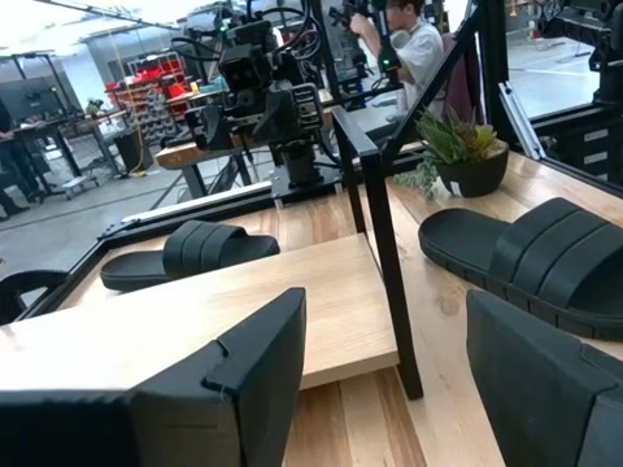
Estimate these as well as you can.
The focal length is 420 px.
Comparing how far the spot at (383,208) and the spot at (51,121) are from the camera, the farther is the spot at (51,121).
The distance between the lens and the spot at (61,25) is 4.525 meters.
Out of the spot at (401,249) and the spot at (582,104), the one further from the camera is the spot at (582,104).
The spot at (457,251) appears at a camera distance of 0.411 meters.
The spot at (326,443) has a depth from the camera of 0.285 meters.
